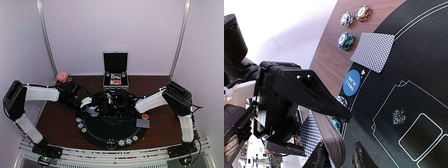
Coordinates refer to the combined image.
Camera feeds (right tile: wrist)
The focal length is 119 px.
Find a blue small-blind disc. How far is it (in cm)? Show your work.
Location: (352, 82)
Endpoints: (349, 96), (355, 69)
Size in the image = √((355 − 349)² + (96 − 69)²) = 28 px
Actual size ≈ 5.0 cm
Depth = focal length × actual size ÷ size in the image = 119 × 5.0 ÷ 28 = 21.2 cm
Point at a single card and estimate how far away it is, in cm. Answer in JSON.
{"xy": [372, 52], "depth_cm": 18.6}
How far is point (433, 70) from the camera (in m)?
0.099
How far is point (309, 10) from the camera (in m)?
0.430
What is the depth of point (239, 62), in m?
0.121
